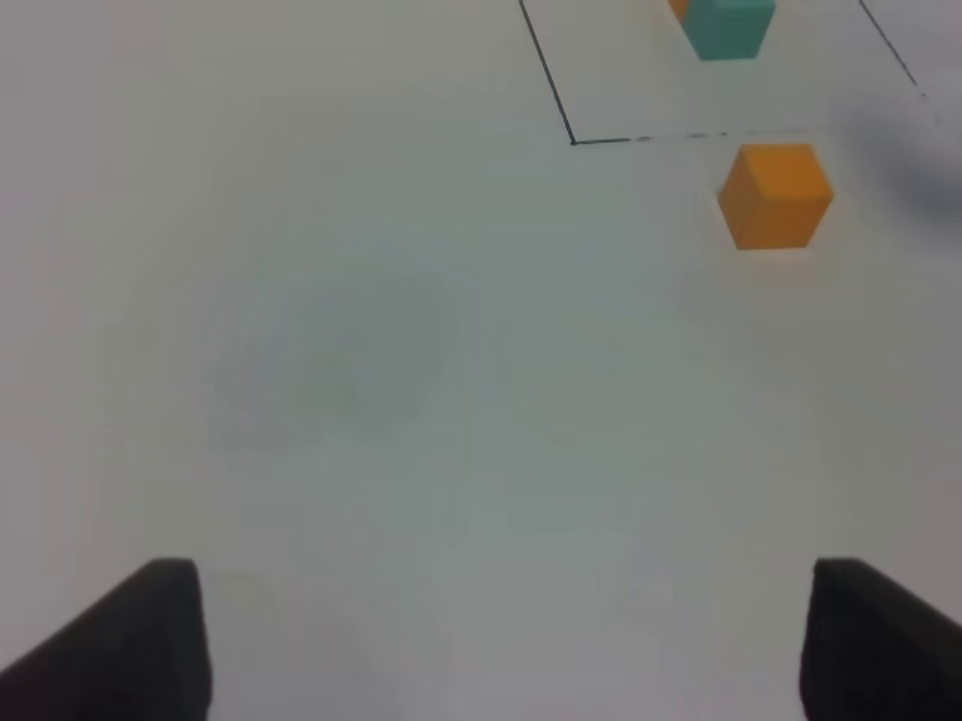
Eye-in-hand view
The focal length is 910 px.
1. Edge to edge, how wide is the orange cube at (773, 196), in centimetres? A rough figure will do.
6
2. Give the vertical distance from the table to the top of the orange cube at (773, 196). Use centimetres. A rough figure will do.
4
